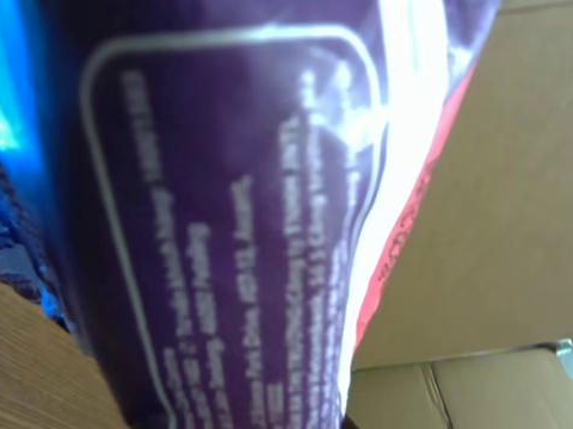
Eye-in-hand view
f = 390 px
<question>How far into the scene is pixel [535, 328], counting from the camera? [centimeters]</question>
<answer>67.3 centimeters</answer>
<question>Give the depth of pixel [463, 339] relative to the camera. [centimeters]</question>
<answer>66.6 centimeters</answer>
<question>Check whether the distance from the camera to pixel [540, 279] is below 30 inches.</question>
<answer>yes</answer>
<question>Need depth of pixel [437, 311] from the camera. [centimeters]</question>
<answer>56.1 centimeters</answer>
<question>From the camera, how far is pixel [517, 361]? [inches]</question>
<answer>29.8 inches</answer>
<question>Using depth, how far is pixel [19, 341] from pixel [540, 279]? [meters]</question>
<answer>0.573 meters</answer>
